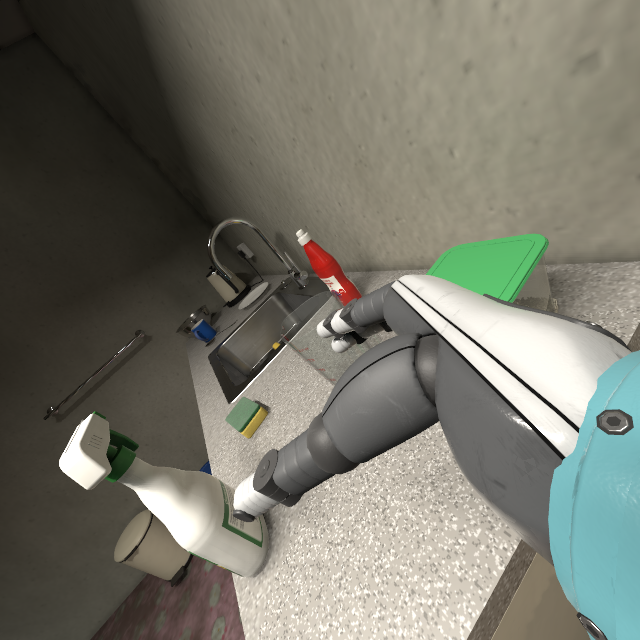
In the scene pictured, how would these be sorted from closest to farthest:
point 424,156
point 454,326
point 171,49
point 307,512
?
point 454,326
point 307,512
point 424,156
point 171,49

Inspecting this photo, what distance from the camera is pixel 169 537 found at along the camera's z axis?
1.656m

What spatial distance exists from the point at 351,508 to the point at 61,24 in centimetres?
177.2

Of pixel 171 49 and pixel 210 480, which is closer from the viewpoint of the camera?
pixel 210 480

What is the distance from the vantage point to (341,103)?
1.542 feet

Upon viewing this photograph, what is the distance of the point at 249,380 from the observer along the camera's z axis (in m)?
0.782

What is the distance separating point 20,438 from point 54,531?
586 millimetres

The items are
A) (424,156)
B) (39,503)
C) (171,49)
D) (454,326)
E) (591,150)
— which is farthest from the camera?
(39,503)

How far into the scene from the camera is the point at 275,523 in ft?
1.302

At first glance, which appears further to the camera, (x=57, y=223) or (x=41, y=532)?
(x=41, y=532)

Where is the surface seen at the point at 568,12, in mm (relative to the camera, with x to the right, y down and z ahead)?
(216, -267, 246)

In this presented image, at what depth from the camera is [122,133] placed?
4.930 feet

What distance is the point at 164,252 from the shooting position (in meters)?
1.660

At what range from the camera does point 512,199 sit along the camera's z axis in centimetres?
39.5

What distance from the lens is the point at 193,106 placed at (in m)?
0.814

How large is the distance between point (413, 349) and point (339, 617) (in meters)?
0.338

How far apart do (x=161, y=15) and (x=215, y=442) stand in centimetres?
95.4

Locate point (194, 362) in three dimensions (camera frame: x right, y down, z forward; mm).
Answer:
(-570, 193, 1289)

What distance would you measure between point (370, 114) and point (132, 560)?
223.7 centimetres

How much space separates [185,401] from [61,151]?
147.9cm

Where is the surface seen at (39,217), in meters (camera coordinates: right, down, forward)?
(-1.383, -0.505, 1.398)

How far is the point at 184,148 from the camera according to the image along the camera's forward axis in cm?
110.3

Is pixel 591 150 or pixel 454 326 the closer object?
pixel 454 326
